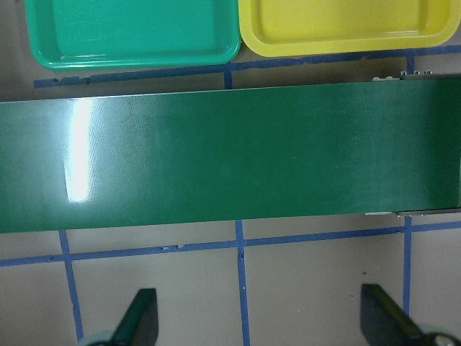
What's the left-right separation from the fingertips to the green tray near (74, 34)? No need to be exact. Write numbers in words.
Left by twenty-one centimetres
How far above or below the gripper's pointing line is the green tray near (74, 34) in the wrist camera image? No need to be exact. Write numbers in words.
Up by twenty-one centimetres
